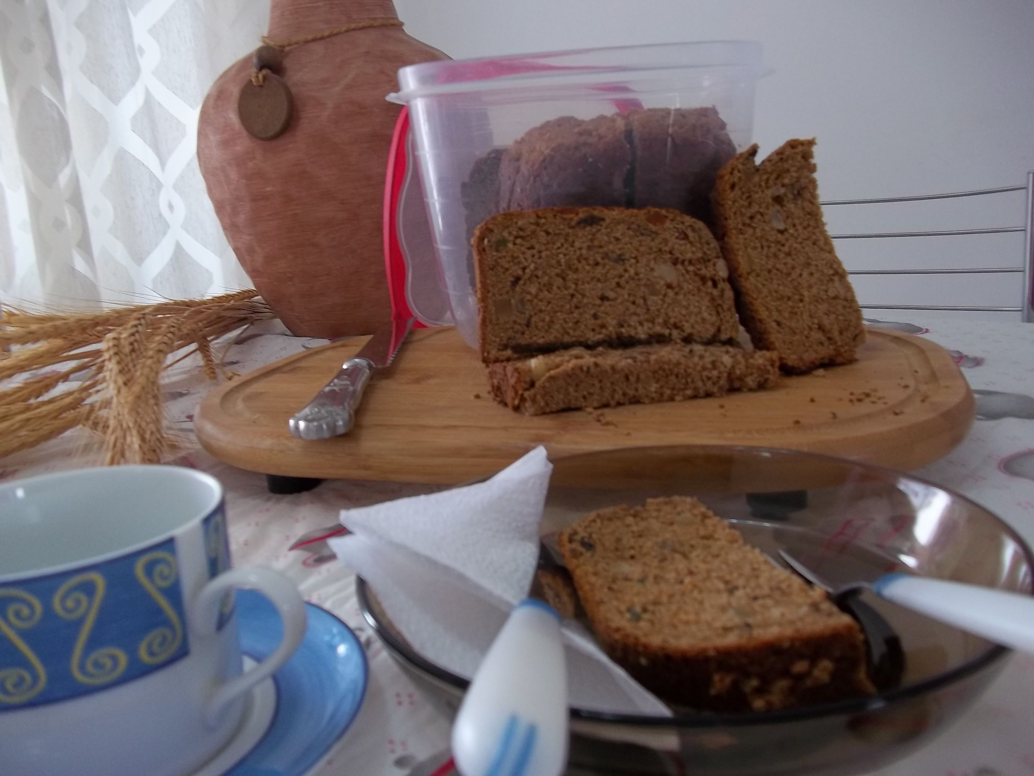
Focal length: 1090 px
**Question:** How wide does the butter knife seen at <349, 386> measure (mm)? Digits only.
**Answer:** 19

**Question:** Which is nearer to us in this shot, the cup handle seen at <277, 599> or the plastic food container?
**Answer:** cup handle

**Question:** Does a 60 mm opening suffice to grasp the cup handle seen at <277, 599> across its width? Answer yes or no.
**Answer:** Yes.

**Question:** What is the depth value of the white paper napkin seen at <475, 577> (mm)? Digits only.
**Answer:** 354

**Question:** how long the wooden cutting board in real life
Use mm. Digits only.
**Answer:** 393

